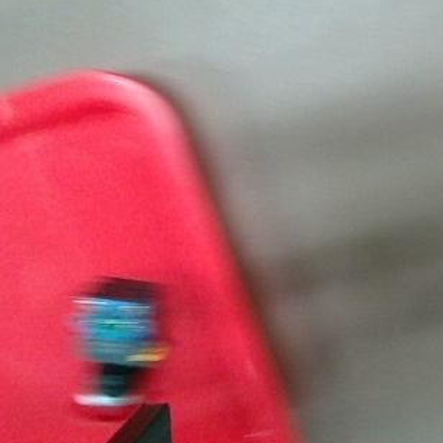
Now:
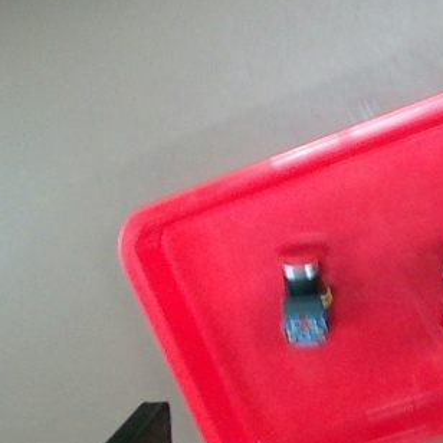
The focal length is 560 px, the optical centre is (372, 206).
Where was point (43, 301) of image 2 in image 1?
out of view
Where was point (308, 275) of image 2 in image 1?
out of view
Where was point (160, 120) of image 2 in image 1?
out of view
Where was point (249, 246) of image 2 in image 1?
out of view
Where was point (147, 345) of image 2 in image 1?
out of view
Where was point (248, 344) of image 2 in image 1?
out of view
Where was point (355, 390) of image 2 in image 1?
out of view
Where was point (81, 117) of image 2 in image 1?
out of view
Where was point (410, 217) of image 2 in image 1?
[40, 249]
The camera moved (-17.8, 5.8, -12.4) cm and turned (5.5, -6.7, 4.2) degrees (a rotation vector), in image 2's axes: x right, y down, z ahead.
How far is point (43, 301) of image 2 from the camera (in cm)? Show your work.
In image 1: out of view, so can't triangulate
Depth by eye: about 48.1 cm
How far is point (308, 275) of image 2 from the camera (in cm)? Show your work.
In image 1: out of view, so can't triangulate
Depth by eye: about 44.6 cm
